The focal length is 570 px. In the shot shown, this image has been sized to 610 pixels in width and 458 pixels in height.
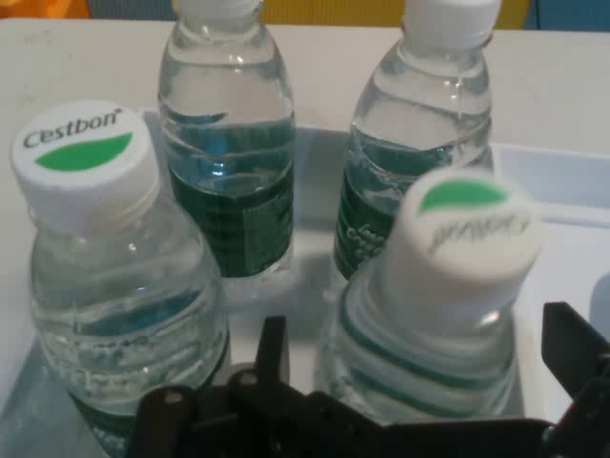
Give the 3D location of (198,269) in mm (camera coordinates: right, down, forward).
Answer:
(-32, 12, 174)

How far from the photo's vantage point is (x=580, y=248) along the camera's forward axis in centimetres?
27.6

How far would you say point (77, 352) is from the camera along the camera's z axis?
16.9 centimetres

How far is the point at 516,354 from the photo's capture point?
23.2 centimetres

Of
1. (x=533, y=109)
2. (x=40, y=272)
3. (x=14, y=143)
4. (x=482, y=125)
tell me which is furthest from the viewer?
(x=533, y=109)

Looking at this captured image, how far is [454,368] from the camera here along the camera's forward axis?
0.17 m

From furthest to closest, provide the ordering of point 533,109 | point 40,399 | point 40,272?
point 533,109 → point 40,399 → point 40,272

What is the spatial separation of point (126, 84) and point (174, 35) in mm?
252

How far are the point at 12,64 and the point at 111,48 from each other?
78 mm

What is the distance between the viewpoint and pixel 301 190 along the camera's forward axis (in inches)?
13.97

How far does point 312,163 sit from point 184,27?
13.3 centimetres

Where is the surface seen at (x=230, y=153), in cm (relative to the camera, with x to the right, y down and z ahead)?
(-3.2, -3.2, 24.3)

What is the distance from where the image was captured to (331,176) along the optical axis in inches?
13.45

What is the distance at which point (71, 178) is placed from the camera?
0.13m

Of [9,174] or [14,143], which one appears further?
[9,174]

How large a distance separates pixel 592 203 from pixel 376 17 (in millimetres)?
542

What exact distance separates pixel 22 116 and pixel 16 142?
32.9 centimetres

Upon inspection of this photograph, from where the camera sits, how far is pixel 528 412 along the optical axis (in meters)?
0.22

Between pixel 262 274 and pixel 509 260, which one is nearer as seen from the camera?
pixel 509 260

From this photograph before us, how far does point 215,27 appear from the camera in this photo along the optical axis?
0.21 m

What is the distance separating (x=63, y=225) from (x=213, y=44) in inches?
4.25

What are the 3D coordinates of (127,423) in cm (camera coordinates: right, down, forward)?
(-5.9, 6.4, 19.2)

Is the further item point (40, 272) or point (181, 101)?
point (181, 101)
